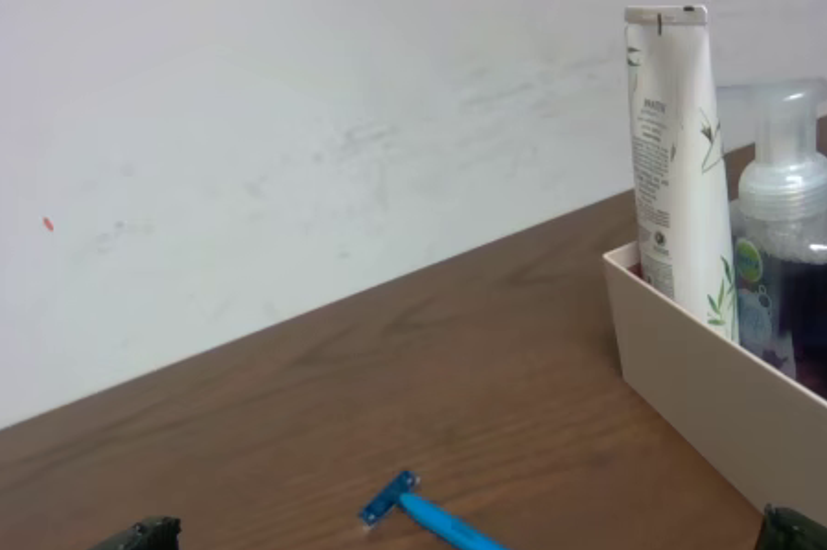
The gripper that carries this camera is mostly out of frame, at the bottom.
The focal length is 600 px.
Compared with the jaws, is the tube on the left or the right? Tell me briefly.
Hmm, right.

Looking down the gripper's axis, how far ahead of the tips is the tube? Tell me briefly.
22.0cm ahead.

